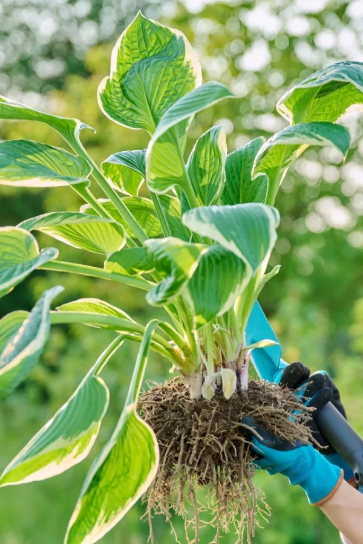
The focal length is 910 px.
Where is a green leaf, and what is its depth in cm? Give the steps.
Pixel: (147, 74)
Opposite edges: (120, 123), (173, 30)
Span in pixels = sqrt((173 - 120)^2 + (123 - 30)^2) = 107 px
Actual span ≈ 14.5 cm
Depth = focal length * actual span / span in pixels = 910 * 14.5 / 107 = 123.3 cm
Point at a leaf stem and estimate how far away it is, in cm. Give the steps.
Pixel: (98, 274)
Opposite edges: (40, 266), (153, 284)
Span in pixels = sqrt((153 - 40)^2 + (284 - 266)^2) = 114 px
Actual span ≈ 15.3 cm
Depth = focal length * actual span / span in pixels = 910 * 15.3 / 114 = 122.1 cm
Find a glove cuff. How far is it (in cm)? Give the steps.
Pixel: (314, 475)
Opposite edges: (298, 456), (331, 495)
Span in pixels = sqrt((331 - 298)^2 + (495 - 456)^2) = 51 px
Actual span ≈ 7.8 cm
Depth = focal length * actual span / span in pixels = 910 * 7.8 / 51 = 139.2 cm
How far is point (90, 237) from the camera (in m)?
1.30
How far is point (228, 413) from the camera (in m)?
1.24
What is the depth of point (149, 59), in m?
1.21
